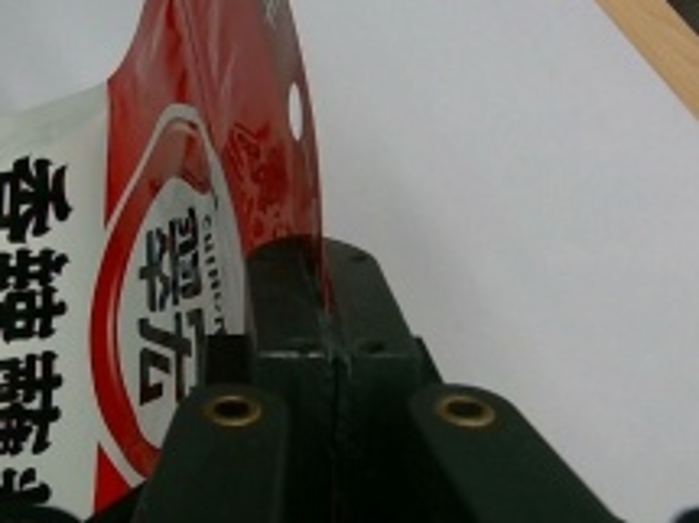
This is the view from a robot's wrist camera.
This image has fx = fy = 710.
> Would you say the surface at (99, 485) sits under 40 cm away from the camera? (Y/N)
Y.
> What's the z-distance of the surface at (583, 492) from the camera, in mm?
Approx. 64 mm.
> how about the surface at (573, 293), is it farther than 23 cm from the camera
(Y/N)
Y.
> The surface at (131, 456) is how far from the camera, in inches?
Approx. 6.3 in.
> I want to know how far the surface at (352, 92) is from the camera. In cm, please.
Approx. 31.3 cm.
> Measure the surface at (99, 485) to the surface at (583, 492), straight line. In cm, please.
Approx. 12.7 cm.
